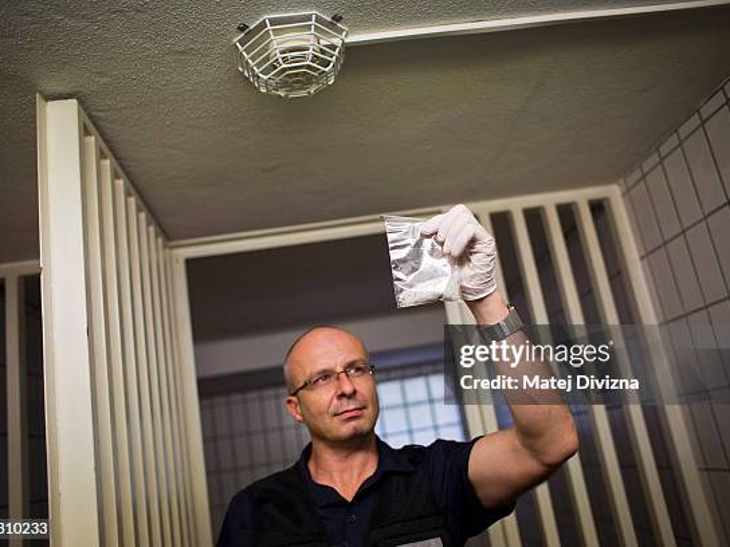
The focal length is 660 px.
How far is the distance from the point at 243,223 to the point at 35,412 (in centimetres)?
111

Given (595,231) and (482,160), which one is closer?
(482,160)

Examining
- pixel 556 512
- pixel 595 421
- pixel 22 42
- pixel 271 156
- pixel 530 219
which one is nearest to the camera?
pixel 22 42

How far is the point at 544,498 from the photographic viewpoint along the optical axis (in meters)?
1.98

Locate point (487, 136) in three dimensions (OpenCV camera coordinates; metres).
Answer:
(0.31, -0.35, 1.66)

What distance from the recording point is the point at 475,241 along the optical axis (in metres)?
1.06

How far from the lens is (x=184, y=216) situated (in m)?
1.89

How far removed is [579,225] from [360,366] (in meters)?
1.14

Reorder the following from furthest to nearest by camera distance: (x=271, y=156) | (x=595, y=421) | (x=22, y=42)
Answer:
(x=595, y=421) → (x=271, y=156) → (x=22, y=42)

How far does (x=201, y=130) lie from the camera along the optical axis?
4.63 feet

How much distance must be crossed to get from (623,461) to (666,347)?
753 millimetres

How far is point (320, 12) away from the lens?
3.61ft

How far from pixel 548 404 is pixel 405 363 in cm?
351

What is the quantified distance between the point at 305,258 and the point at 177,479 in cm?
107

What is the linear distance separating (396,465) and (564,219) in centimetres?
147

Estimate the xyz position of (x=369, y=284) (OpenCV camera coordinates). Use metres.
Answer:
(0.02, 0.05, 3.09)

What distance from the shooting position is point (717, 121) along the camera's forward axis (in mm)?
1604

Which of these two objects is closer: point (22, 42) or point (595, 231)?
point (22, 42)

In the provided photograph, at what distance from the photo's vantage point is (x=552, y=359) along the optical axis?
1.18 meters

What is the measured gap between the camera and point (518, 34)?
1.25 meters

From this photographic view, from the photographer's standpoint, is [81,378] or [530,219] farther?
[530,219]

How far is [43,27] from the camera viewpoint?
3.40 ft

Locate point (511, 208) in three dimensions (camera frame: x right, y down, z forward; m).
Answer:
(0.48, -0.21, 2.16)
